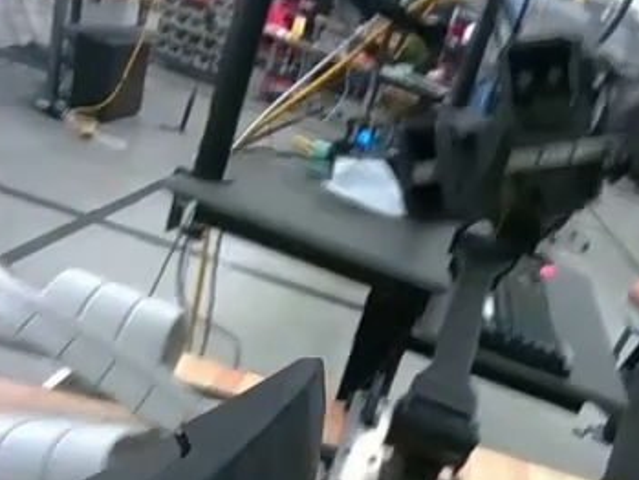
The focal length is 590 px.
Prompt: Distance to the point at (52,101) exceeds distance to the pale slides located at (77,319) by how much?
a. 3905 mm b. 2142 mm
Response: a. 3905 mm

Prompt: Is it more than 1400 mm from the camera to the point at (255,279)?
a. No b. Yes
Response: b. Yes

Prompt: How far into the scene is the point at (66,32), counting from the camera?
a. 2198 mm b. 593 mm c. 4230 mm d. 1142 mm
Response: c. 4230 mm

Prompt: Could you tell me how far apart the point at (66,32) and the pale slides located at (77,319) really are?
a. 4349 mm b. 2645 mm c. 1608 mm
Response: a. 4349 mm

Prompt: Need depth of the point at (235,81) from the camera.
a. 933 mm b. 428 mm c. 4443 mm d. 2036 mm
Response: a. 933 mm

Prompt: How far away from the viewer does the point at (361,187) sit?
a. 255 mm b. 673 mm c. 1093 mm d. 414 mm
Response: c. 1093 mm

